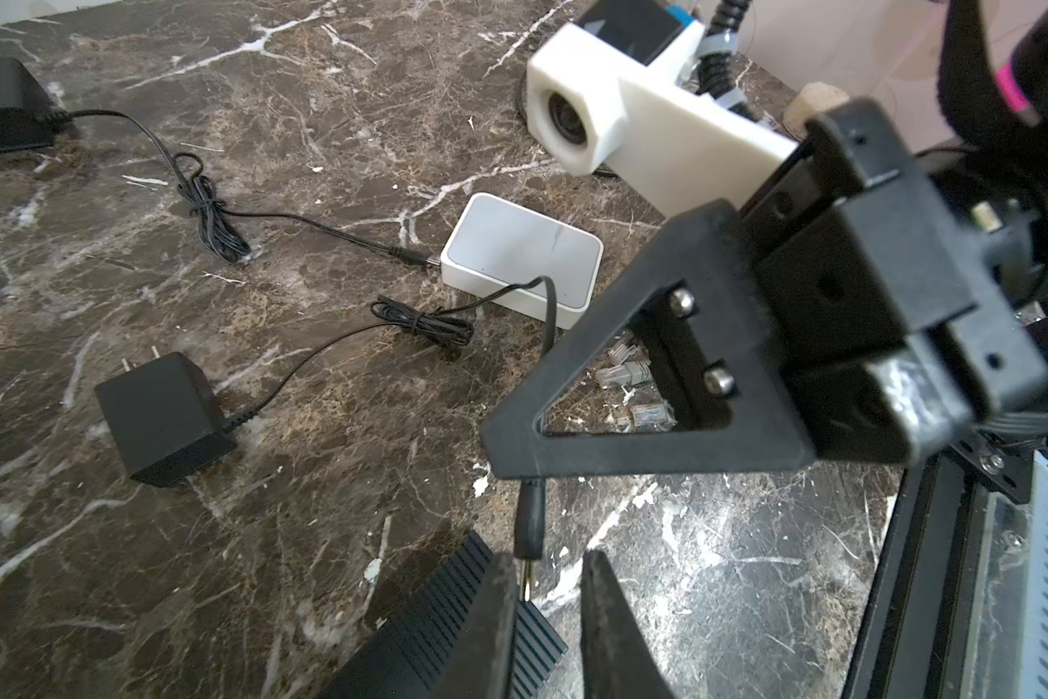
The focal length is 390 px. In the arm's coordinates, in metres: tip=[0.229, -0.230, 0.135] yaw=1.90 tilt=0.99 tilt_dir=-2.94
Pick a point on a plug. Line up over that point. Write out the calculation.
Plug: pixel (530, 514)
Going straight down, the gripper lands at: (497, 580)
Gap right in the picture ≈ 0.000 m
Gap up in the picture ≈ 0.017 m
Picture right, in the arm's axes = (cos(yaw), sin(yaw)) = (cos(1.90), sin(1.90)) = (-0.323, 0.946)
Picture up, in the arm's axes = (-sin(yaw), cos(yaw)) = (-0.946, -0.323)
Move = gap right × picture right + gap up × picture up = 0.000 × (-0.323, 0.946) + 0.017 × (-0.946, -0.323) = (-0.016, -0.005) m
Target = tip + move = (0.229, -0.230) + (-0.016, -0.005) = (0.213, -0.235) m
Distance to move = √((-0.016)² + (-0.005)²) = 0.017 m
Lined up already (within 0.02 m)? 0.017 < 0.02, so yes
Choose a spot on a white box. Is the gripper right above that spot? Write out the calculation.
White box: pixel (521, 253)
Going straight down, the gripper lands at: (497, 580)
Gap right in the picture ≈ 0.004 m
Gap up in the picture ≈ 0.186 m
Picture right, in the arm's axes = (cos(yaw), sin(yaw)) = (cos(1.90), sin(1.90)) = (-0.323, 0.946)
Picture up, in the arm's axes = (-sin(yaw), cos(yaw)) = (-0.946, -0.323)
Move = gap right × picture right + gap up × picture up = 0.004 × (-0.323, 0.946) + 0.186 × (-0.946, -0.323) = (-0.177, -0.056) m
Target = tip + move = (0.229, -0.230) + (-0.177, -0.056) = (0.052, -0.286) m
Distance to move = √((-0.177)² + (-0.056)²) = 0.186 m
Lined up (within 0.02 m)? 0.186 ≥ 0.02, so no
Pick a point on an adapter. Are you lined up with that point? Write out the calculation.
Adapter: pixel (162, 418)
Going straight down, the gripper lands at: (497, 580)
Gap right in the picture ≈ -0.162 m
Gap up in the picture ≈ 0.063 m
Picture right, in the arm's axes = (cos(yaw), sin(yaw)) = (cos(1.90), sin(1.90)) = (-0.323, 0.946)
Picture up, in the arm's axes = (-sin(yaw), cos(yaw)) = (-0.946, -0.323)
Move = gap right × picture right + gap up × picture up = -0.162 × (-0.323, 0.946) + 0.063 × (-0.946, -0.323) = (-0.007, -0.174) m
Target = tip + move = (0.229, -0.230) + (-0.007, -0.174) = (0.222, -0.404) m
Distance to move = √((-0.007)² + (-0.174)²) = 0.174 m
Lined up (within 0.02 m)? 0.174 ≥ 0.02, so no
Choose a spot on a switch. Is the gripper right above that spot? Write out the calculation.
Switch: pixel (431, 628)
Going straight down, the gripper lands at: (497, 580)
Gap right in the picture ≈ -0.030 m
Gap up in the picture ≈ -0.017 m
Picture right, in the arm's axes = (cos(yaw), sin(yaw)) = (cos(1.90), sin(1.90)) = (-0.323, 0.946)
Picture up, in the arm's axes = (-sin(yaw), cos(yaw)) = (-0.946, -0.323)
Move = gap right × picture right + gap up × picture up = -0.030 × (-0.323, 0.946) + (-0.017) × (-0.946, -0.323) = (0.026, -0.023) m
Target = tip + move = (0.229, -0.230) + (0.026, -0.023) = (0.255, -0.253) m
Distance to move = √(0.026² + (-0.023)²) = 0.035 m
Lined up (within 0.02 m)? 0.035 ≥ 0.02, so no
